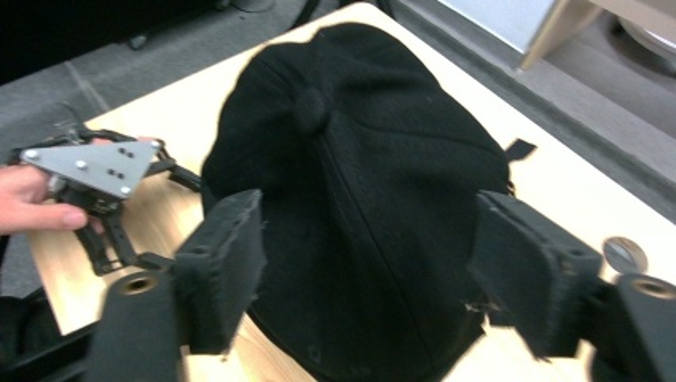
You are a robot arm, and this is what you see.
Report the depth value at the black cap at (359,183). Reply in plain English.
From where the picture was taken, the black cap at (359,183) is about 12.9 centimeters away.
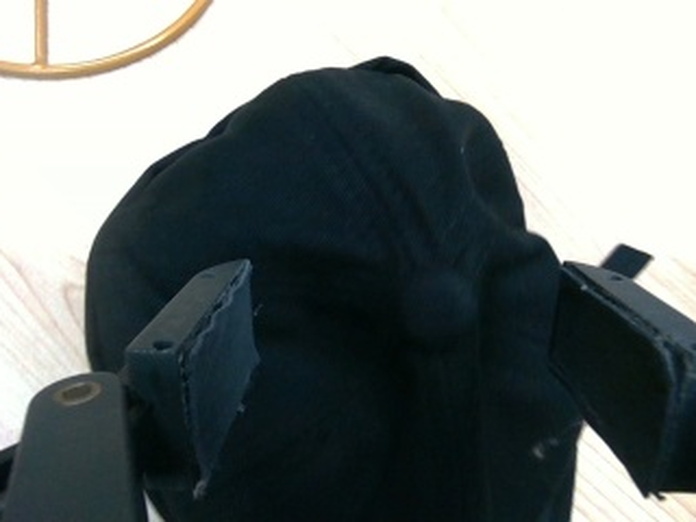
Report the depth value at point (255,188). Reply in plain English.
From where the picture was taken, point (255,188) is about 13.4 centimeters away.
